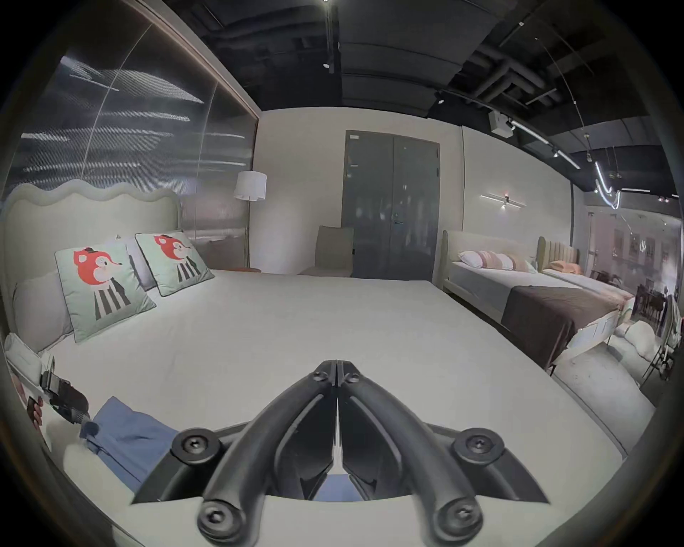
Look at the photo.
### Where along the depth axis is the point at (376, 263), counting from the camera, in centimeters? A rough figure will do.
292 centimeters

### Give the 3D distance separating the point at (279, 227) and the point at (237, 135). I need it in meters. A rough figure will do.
1.45 meters

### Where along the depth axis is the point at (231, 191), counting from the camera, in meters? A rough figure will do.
2.18 meters

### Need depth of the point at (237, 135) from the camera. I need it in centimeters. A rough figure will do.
203 centimeters

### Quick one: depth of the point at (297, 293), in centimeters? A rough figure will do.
98 centimeters

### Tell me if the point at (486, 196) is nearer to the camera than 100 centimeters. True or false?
false

